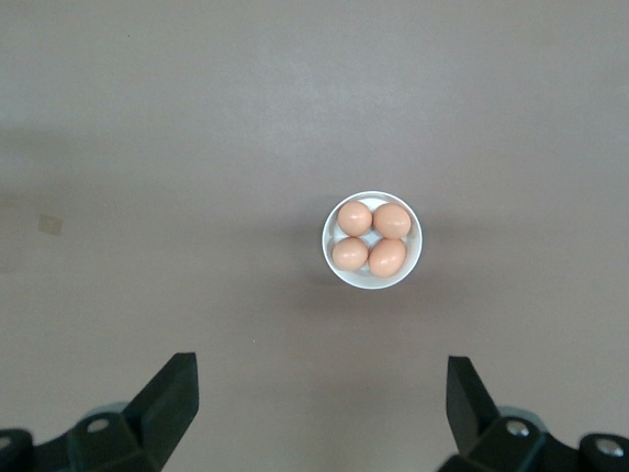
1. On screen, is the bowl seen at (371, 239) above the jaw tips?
yes
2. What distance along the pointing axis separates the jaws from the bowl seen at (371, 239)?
approximately 37.3 centimetres
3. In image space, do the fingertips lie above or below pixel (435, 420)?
above
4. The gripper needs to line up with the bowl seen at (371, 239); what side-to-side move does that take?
right: 3.6 centimetres
